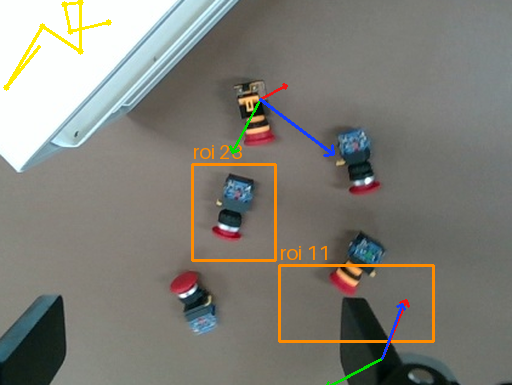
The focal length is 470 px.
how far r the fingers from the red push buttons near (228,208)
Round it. 42 cm.
